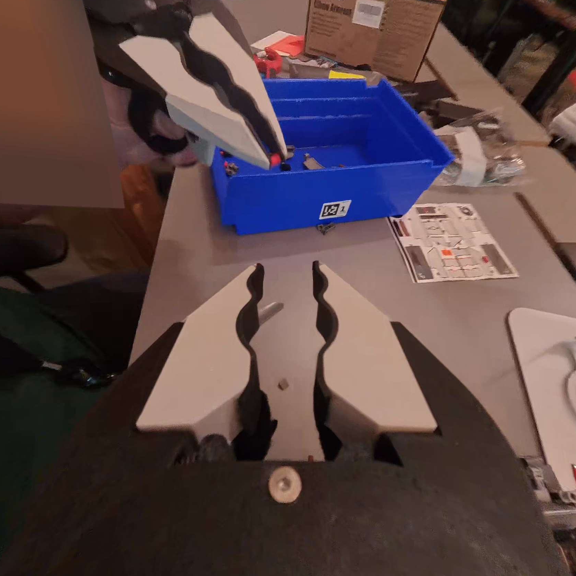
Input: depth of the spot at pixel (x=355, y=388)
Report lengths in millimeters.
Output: Roughly 71 millimeters from the viewpoint.
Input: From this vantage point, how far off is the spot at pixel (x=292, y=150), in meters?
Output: 0.482 meters, roughly.
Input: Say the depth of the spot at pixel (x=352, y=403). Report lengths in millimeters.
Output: 67 millimeters or so.
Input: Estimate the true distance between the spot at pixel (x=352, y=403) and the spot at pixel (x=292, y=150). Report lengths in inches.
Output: Roughly 19.4 inches in a straight line.
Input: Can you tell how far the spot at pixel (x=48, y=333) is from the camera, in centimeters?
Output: It's 28.4 centimeters away.
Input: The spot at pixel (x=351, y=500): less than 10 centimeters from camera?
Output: Yes
